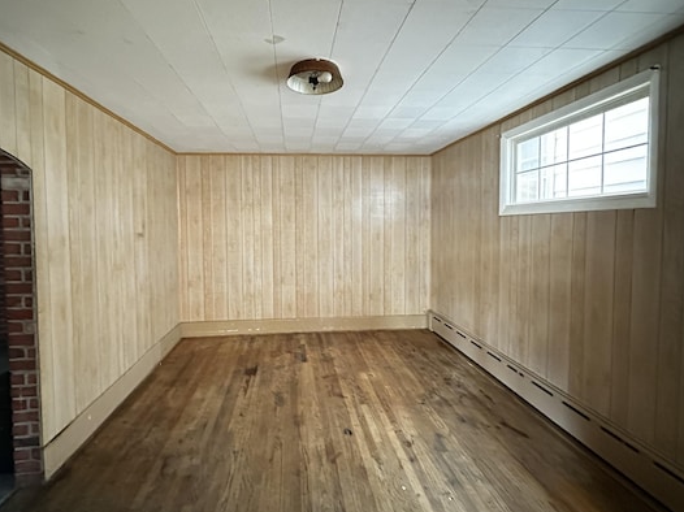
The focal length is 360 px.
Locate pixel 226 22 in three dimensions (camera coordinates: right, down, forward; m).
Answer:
(-0.53, -1.06, 1.53)

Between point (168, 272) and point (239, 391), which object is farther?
point (168, 272)

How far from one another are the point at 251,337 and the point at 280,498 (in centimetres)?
285

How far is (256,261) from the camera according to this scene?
4656 millimetres

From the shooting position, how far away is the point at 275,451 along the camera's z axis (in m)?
2.32

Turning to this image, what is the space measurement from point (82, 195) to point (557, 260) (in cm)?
338

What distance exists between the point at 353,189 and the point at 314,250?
98 cm

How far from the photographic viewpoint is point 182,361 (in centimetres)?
380

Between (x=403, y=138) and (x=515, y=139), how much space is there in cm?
113

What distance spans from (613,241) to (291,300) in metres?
3.51

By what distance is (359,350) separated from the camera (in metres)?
4.20

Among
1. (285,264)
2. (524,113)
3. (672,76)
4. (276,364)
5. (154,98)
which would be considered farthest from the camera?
(285,264)

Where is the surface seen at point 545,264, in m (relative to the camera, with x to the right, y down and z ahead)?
(1.52, 0.06, 2.79)

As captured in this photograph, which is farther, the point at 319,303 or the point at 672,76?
the point at 319,303

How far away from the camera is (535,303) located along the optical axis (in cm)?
292

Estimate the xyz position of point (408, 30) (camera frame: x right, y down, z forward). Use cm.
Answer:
(31, -108, 167)

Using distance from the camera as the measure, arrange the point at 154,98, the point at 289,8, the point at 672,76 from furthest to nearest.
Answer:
1. the point at 154,98
2. the point at 672,76
3. the point at 289,8

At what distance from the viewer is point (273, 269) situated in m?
4.70

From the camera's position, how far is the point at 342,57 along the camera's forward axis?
193cm

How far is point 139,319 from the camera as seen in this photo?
3286 millimetres

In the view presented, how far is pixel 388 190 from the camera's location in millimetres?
4851

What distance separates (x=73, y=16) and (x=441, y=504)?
289 centimetres

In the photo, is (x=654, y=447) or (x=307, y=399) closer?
(x=654, y=447)
